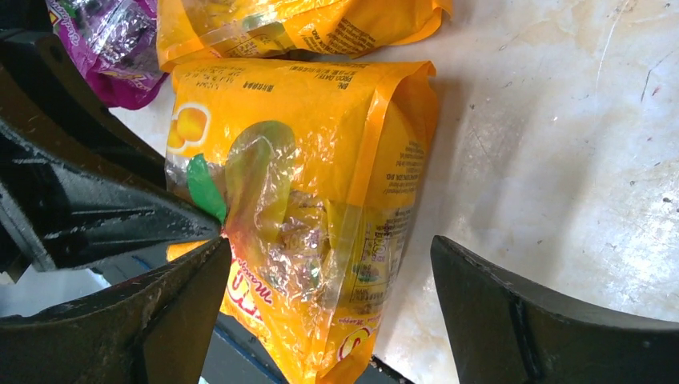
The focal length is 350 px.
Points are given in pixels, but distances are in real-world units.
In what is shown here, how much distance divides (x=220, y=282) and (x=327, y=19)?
117 mm

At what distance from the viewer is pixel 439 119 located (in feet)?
0.59

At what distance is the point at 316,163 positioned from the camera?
0.436ft

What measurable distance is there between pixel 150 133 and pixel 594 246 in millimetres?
344

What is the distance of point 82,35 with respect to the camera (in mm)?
252

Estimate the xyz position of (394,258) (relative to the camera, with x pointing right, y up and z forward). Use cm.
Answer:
(2.5, -3.0, 16.1)

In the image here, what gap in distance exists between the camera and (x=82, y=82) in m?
0.17

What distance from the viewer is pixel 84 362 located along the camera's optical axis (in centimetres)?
6.2

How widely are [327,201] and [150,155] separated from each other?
0.363ft

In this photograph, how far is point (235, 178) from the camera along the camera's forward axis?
15.0 centimetres

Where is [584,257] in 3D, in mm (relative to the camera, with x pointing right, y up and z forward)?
(108, -28, 151)

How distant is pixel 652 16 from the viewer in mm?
133

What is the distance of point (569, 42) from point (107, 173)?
0.708 ft

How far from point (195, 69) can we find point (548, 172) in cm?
17.5

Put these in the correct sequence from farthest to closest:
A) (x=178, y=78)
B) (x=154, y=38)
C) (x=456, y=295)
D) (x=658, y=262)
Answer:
(x=154, y=38), (x=178, y=78), (x=658, y=262), (x=456, y=295)

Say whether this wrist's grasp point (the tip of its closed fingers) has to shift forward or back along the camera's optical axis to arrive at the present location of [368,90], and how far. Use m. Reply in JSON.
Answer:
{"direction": "back", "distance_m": 0.023}

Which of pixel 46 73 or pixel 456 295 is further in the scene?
pixel 46 73

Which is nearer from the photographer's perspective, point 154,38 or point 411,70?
point 411,70

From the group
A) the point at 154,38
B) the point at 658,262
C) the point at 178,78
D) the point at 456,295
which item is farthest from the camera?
the point at 154,38

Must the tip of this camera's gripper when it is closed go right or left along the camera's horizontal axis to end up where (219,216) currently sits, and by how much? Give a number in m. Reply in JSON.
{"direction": "left", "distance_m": 0.052}

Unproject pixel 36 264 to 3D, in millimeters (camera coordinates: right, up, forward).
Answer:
(-151, -35, 170)

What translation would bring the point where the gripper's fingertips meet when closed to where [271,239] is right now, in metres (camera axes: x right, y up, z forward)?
(-0.026, 0.001, 0.000)

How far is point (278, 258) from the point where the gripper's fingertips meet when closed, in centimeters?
2.4

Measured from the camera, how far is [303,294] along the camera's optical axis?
0.494 feet

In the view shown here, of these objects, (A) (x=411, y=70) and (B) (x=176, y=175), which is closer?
(A) (x=411, y=70)

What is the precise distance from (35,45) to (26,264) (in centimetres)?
10.3

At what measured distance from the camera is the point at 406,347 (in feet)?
0.66
